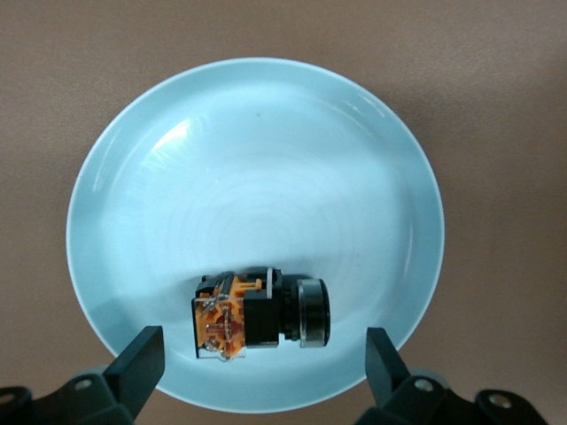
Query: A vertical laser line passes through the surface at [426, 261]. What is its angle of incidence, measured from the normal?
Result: about 32°
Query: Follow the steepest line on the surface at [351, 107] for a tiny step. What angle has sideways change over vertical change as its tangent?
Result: about 61°
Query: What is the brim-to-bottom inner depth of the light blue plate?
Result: about 15 mm
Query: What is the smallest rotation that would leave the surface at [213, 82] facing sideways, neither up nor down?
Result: about 54°
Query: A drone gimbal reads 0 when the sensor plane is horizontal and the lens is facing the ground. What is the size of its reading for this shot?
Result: about 15°
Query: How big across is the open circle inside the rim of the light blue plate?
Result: about 180 mm
